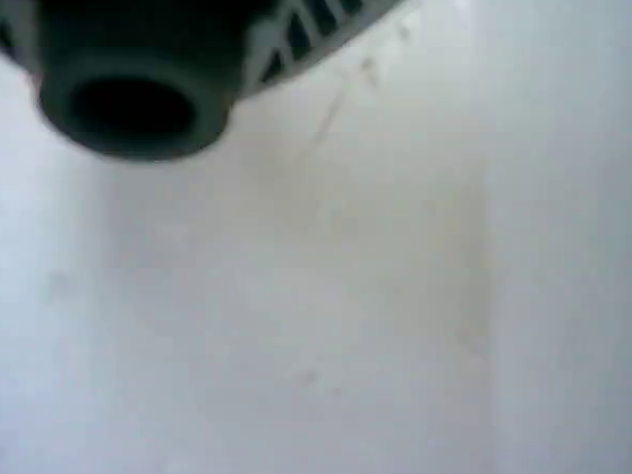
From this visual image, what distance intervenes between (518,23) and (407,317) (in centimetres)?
10.3

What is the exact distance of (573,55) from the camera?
154 millimetres

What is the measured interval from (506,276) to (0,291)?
6.72 inches

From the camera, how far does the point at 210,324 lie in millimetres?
167

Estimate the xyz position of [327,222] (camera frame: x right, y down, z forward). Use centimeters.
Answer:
(0.4, -0.5, 16.2)

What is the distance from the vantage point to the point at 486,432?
182mm

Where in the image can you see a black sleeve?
(134, 107)

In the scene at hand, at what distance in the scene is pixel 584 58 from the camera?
0.508 ft

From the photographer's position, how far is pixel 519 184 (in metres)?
0.162

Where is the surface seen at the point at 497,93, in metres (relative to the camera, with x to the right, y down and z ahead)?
(0.059, -0.046, 0.156)

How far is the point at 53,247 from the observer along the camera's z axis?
15.9 cm

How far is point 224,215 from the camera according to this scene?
160 millimetres

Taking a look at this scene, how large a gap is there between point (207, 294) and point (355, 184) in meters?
0.062

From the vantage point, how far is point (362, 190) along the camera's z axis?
0.160 m

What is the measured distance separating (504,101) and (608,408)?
4.77 inches
